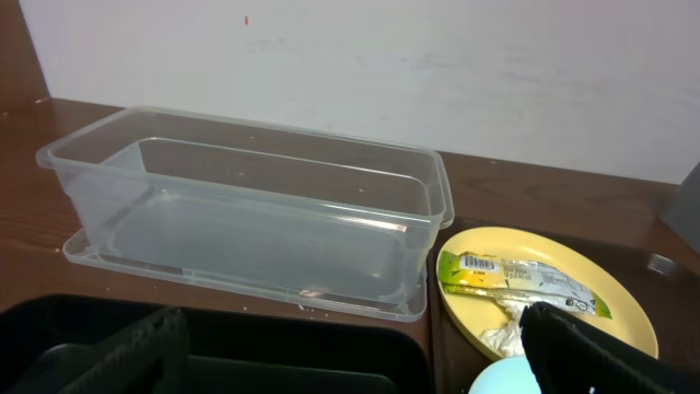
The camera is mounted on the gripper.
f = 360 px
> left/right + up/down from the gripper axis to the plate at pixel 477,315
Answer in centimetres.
Right 10.9cm, down 15.7cm
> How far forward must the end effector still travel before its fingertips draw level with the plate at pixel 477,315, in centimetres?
16.2cm
